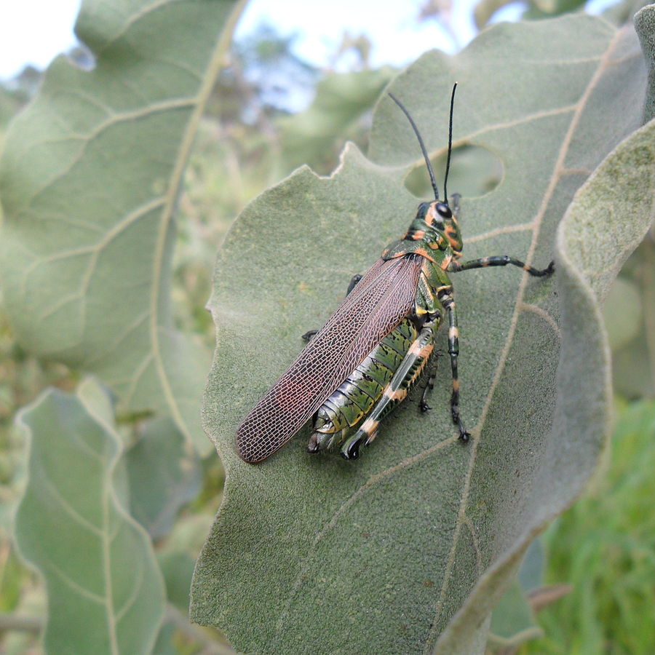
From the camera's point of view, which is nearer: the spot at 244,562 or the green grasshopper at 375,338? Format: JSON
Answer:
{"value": "spot at 244,562"}
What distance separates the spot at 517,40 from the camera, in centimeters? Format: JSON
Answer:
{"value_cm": 9.5}
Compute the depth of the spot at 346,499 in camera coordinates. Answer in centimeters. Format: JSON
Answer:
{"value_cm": 7.2}
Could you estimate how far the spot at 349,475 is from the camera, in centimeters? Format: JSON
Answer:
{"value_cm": 7.4}
